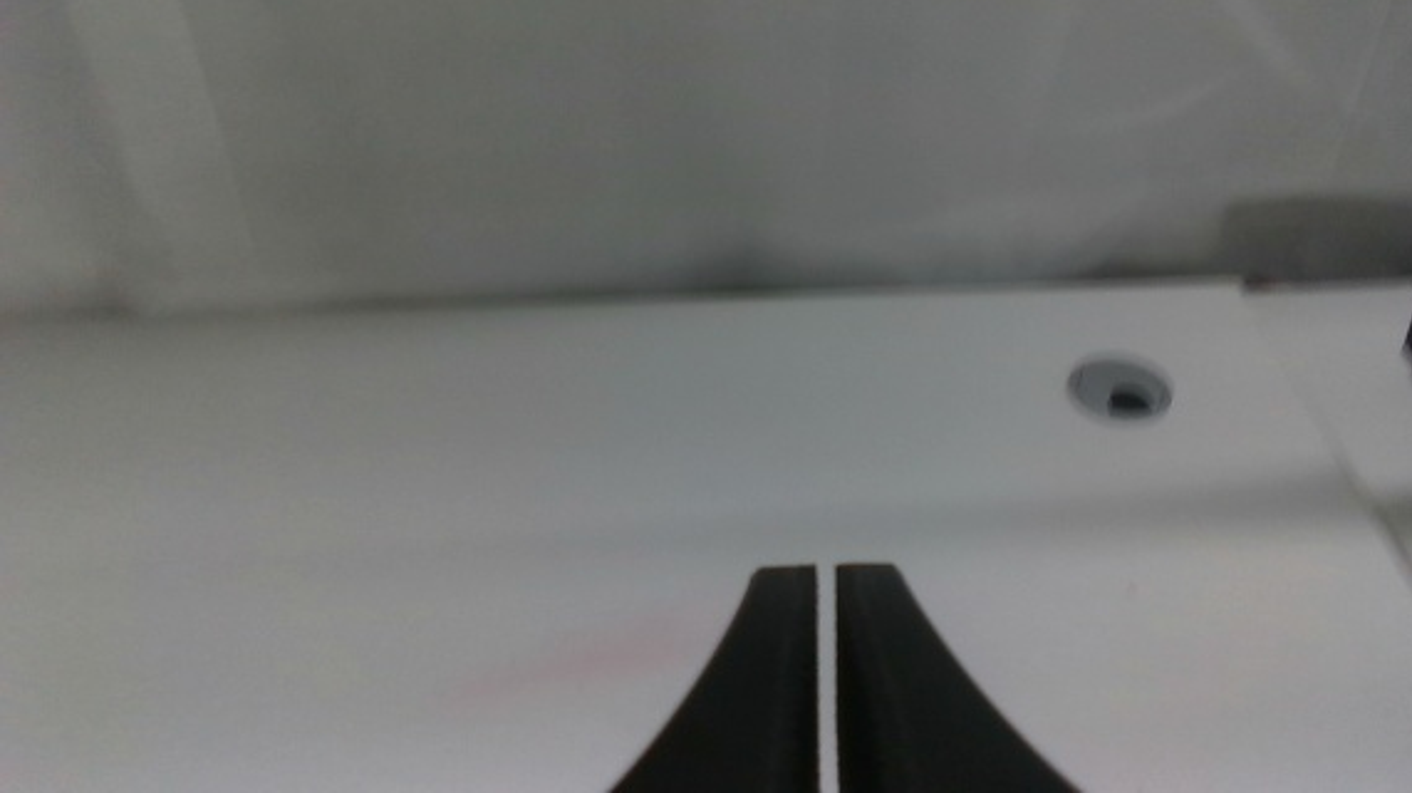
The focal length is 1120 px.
### Tell me the width of the round grey grommet @ (1120, 387) in the real world.
5.7 centimeters

### Tell me the distance from the viewpoint to the round grey grommet @ (1120, 387).
63.7 centimeters

